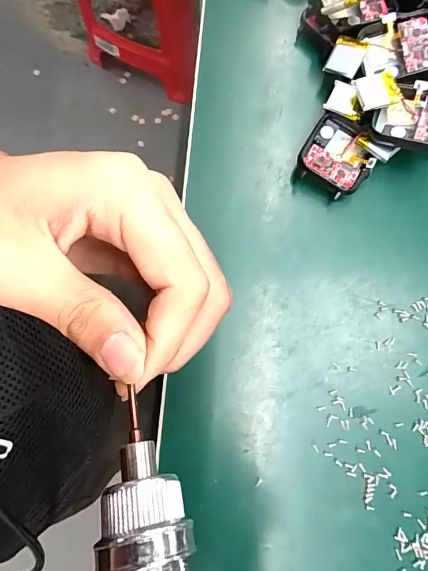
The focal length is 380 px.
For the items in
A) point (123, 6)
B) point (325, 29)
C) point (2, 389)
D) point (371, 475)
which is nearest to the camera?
point (371, 475)

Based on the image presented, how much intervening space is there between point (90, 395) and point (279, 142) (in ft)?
0.746

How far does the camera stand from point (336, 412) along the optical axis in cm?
19.6

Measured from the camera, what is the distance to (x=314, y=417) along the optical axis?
0.197 meters

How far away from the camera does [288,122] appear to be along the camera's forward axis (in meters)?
0.221

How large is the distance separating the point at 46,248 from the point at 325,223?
147 mm

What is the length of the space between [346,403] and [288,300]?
5.9 centimetres

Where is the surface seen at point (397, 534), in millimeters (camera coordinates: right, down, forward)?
(88, 117, 187)

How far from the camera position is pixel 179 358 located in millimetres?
137

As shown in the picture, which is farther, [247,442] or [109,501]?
[247,442]

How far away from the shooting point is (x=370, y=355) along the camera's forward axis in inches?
7.85

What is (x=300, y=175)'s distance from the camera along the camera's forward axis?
203 mm

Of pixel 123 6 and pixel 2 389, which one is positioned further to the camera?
pixel 123 6

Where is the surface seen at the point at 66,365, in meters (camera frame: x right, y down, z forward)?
(-0.105, 0.056, 0.279)

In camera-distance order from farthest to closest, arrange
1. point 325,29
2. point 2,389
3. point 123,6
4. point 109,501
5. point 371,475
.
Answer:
point 123,6 → point 2,389 → point 325,29 → point 371,475 → point 109,501

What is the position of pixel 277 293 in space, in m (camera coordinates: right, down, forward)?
(0.035, 0.004, 0.205)

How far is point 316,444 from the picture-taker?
194 mm

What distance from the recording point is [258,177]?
8.51 inches

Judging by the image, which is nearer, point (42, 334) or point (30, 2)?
point (42, 334)

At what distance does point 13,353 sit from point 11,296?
157 mm

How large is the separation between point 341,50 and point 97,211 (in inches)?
6.99

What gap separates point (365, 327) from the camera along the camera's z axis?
7.93 inches

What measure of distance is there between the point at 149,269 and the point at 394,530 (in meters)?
0.175
